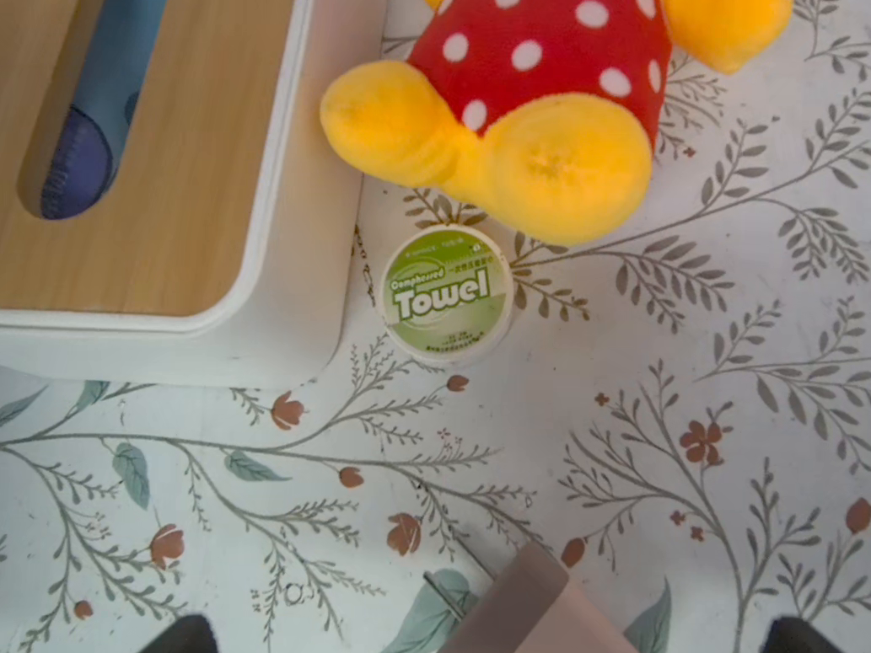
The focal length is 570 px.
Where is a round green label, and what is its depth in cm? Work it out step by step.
Pixel: (445, 297)
Edge pixels: (384, 302), (505, 281)
Apparent span = √((505 - 384)² + (302 - 281)²) = 123 px
True span ≈ 4.1 cm
Distance = focal length × true span / apparent span = 570 × 4.1 / 123 = 19.0 cm
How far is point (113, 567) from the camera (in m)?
0.183
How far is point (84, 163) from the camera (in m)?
0.175
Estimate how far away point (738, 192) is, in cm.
20.3
